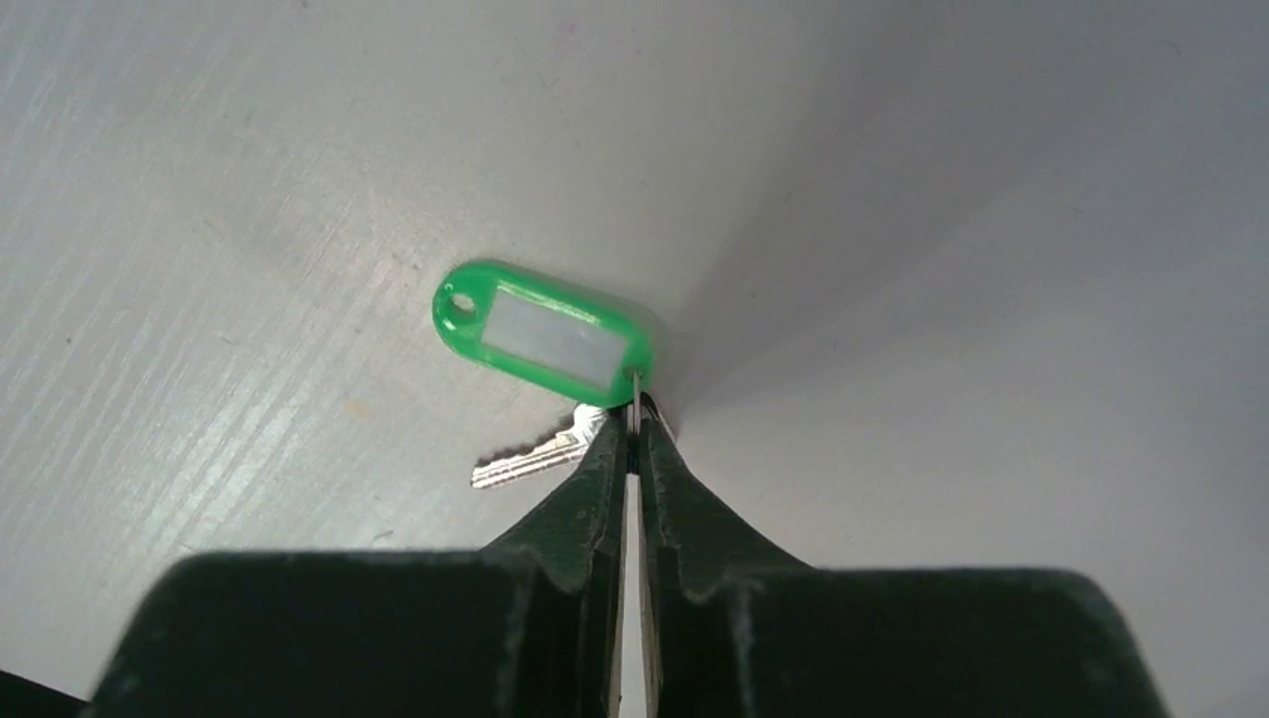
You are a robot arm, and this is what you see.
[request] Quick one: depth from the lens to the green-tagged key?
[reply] 141 mm
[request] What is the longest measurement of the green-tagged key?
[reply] 50 mm
